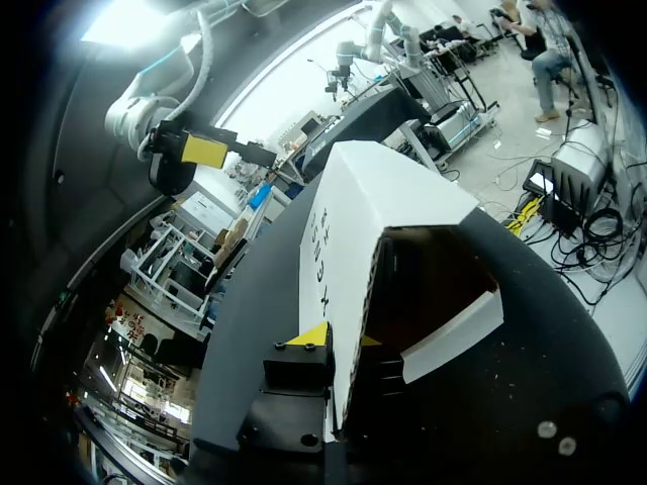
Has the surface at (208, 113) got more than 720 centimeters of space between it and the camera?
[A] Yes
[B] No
B
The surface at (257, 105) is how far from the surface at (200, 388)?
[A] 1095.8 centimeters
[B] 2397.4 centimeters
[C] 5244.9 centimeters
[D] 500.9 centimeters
D
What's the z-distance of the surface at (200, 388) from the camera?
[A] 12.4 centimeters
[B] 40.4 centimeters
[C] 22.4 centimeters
B
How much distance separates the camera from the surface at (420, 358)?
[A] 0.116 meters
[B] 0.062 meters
A
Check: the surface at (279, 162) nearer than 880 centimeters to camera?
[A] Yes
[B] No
A
